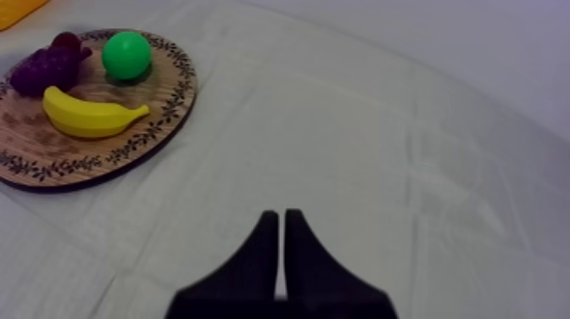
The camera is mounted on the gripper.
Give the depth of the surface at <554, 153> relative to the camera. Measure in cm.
roughly 53.2 centimetres
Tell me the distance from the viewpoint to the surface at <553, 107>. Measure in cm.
roughly 55.9 centimetres
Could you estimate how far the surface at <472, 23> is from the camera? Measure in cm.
roughly 51.8 centimetres
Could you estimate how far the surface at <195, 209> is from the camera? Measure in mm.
roughly 294 millimetres
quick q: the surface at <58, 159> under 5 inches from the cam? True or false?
false
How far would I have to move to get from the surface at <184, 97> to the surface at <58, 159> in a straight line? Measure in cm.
roughly 16.9 centimetres
